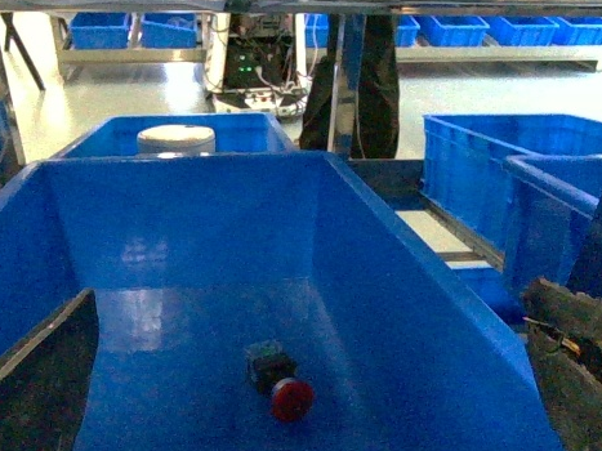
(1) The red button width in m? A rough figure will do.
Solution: About 0.03 m
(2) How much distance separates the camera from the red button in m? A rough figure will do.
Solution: About 0.43 m
